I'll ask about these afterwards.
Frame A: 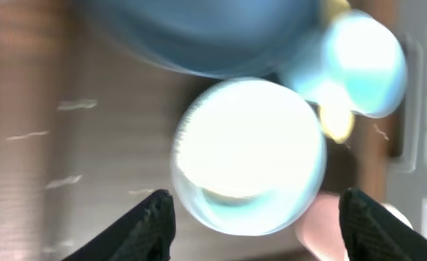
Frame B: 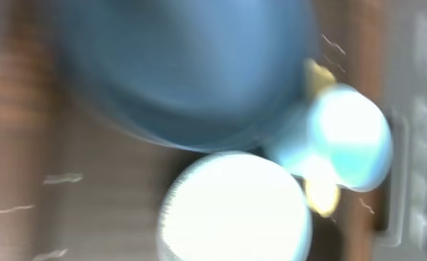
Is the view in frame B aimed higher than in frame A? yes
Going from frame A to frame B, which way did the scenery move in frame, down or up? down
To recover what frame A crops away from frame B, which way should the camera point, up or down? up
